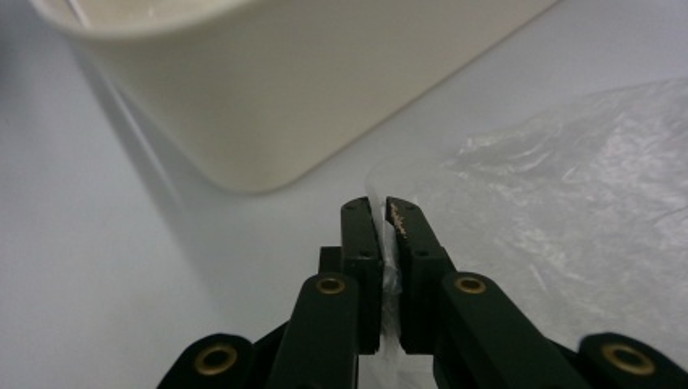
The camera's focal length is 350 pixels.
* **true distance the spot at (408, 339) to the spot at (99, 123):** 8 inches
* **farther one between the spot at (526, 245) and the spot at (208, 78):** the spot at (526, 245)
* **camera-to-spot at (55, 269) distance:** 6 inches
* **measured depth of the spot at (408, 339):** 3 inches
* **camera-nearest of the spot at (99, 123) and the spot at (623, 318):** the spot at (623, 318)
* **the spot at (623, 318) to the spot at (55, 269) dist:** 9 inches
